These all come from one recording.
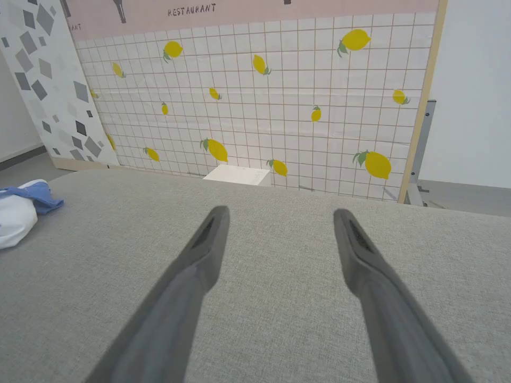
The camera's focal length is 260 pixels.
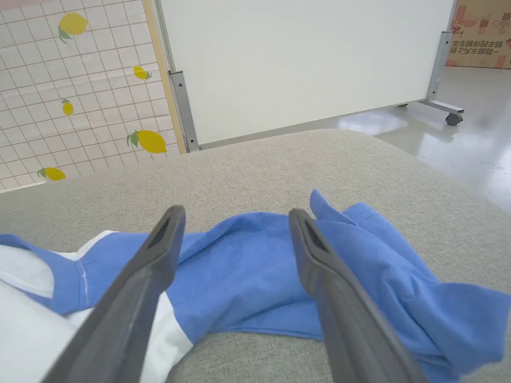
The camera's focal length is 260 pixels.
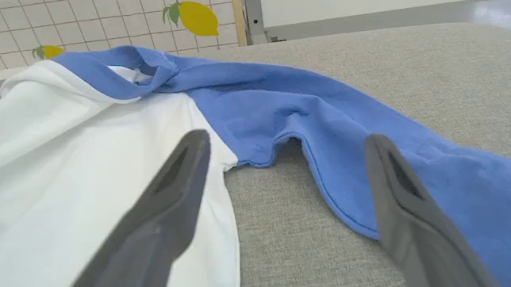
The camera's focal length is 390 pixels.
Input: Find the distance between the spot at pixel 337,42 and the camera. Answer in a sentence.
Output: It's 397 mm away.
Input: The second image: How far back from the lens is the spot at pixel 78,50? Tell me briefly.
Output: Looks like 640 mm.
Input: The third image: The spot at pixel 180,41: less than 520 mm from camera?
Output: no
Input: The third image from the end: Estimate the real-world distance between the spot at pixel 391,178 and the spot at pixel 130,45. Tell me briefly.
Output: Straight line: 1001 mm.
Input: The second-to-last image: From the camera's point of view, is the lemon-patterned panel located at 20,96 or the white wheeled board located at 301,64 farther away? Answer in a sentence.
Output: That would be the white wheeled board.
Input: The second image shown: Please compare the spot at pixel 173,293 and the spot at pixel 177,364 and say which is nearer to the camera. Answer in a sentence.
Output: The spot at pixel 177,364 is in front.
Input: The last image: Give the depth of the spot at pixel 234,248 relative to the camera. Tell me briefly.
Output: 202 mm.
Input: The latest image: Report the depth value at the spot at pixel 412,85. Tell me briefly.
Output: Estimated at 314 mm.
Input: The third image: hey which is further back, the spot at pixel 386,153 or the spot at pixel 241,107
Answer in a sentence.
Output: The spot at pixel 241,107 is farther.
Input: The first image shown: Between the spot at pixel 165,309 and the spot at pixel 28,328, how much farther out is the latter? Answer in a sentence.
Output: My estimate is 170 mm.
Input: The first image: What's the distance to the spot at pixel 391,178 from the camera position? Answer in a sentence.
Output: I'd estimate 808 mm.
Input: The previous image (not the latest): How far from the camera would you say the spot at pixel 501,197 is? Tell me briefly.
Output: 827 mm.
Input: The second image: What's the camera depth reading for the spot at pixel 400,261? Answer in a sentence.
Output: The spot at pixel 400,261 sits about 161 mm away.
